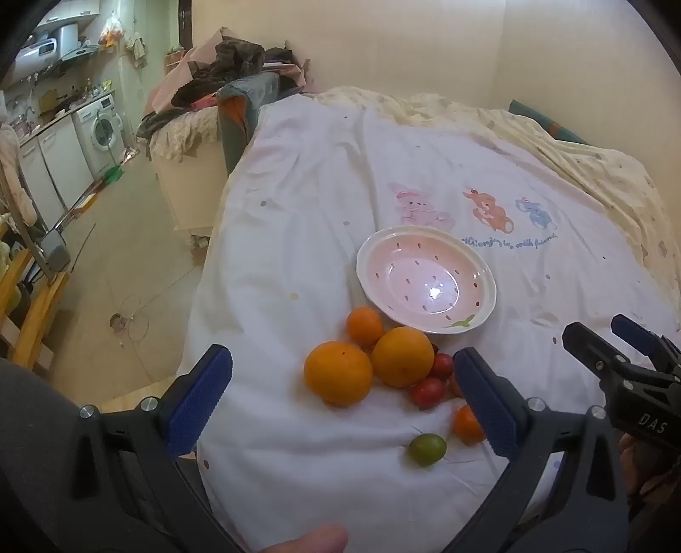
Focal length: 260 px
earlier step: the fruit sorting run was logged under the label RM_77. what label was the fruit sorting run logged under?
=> it was logged under RM_77.
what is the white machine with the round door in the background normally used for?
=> it's normally used for washing clothes.
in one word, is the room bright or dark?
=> bright
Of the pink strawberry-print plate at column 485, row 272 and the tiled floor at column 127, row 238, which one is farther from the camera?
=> The farther one is the tiled floor.
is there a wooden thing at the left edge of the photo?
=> yes, there is
